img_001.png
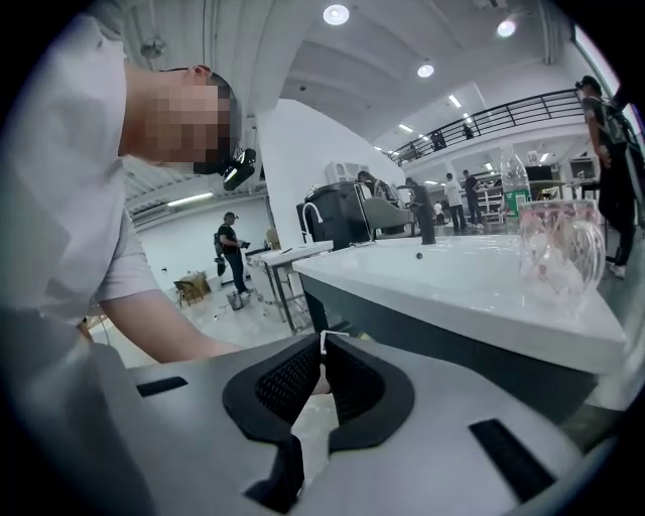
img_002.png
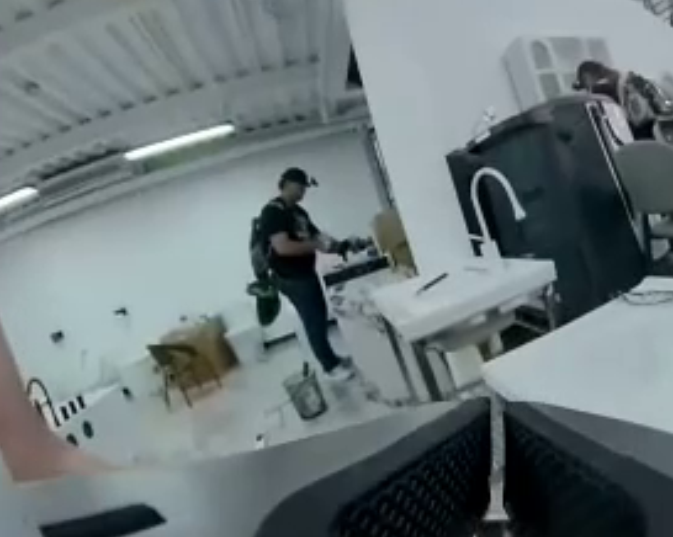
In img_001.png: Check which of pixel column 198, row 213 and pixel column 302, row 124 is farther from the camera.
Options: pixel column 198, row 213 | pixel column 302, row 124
pixel column 198, row 213
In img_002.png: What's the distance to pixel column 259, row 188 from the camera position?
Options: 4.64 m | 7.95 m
4.64 m
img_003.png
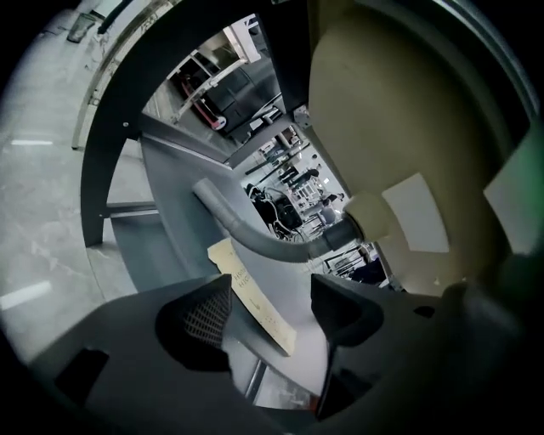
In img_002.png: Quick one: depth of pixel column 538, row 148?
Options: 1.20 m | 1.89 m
1.20 m
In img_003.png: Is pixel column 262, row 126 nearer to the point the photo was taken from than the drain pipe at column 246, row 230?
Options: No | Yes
No
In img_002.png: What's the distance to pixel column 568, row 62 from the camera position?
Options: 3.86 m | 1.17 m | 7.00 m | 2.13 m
2.13 m
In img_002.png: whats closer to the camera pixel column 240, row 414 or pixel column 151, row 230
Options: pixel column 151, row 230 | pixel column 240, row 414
pixel column 240, row 414
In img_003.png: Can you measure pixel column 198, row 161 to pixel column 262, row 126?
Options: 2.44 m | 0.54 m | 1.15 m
1.15 m
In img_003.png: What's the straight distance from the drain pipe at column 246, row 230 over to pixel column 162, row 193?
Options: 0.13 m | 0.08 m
0.13 m
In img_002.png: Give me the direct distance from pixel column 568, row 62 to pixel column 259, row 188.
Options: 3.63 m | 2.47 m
3.63 m
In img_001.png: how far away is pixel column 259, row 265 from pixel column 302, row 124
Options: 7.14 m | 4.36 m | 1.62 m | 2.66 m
2.66 m
